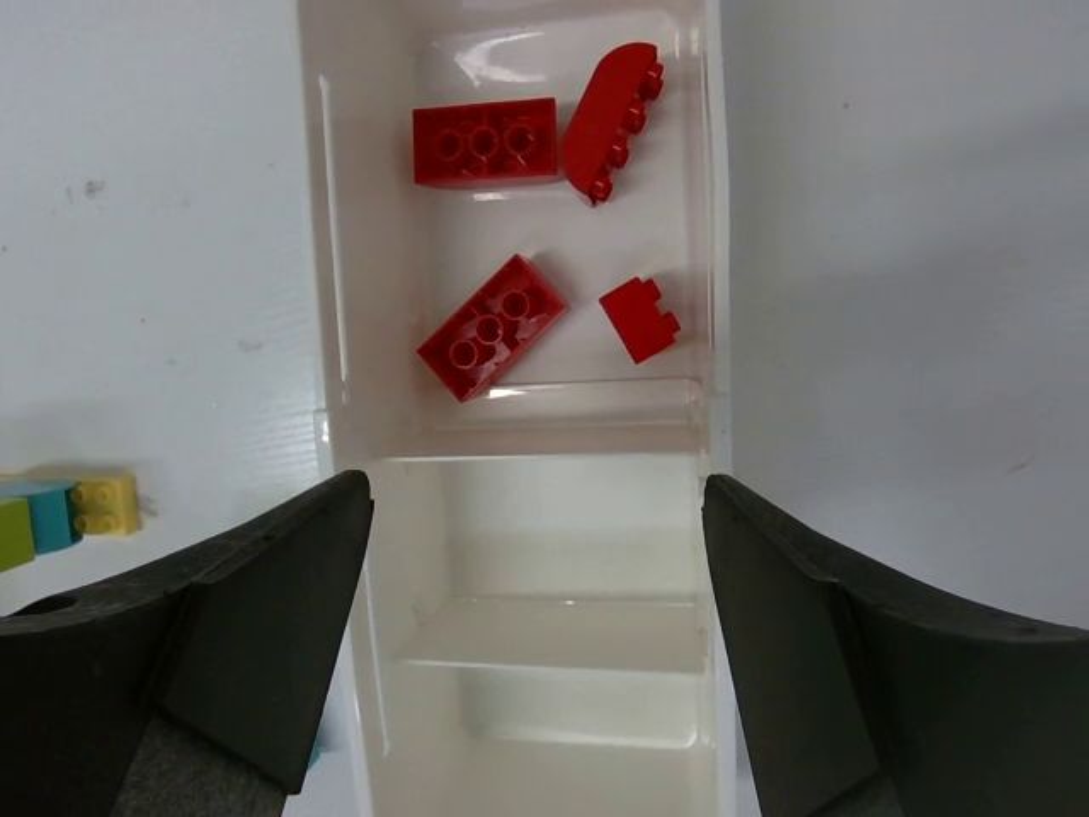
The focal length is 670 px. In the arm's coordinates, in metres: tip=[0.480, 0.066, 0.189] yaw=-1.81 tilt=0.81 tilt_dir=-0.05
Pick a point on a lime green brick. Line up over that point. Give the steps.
Lime green brick: pixel (17, 537)
Where the gripper would land: (617, 417)
Error right in the image ≈ -0.280 m
Error up in the image ≈ -0.058 m
Image right, in the arm's axes = (cos(yaw), sin(yaw)) = (cos(-1.81), sin(-1.81)) = (-0.237, -0.972)
Image up, in the arm's axes = (-sin(yaw), cos(yaw)) = (0.972, -0.237)
Move = error right × image right + error up × image up = -0.280 × (-0.237, -0.972) + (-0.058) × (0.972, -0.237) = (0.010, 0.286) m
Goal = tip + move = (0.480, 0.066) + (0.010, 0.286) = (0.490, 0.352) m
Length of the move = √(0.010² + 0.286²) = 0.286 m
Already lined up (within 0.02 m)? 0.286 ≥ 0.02, so no
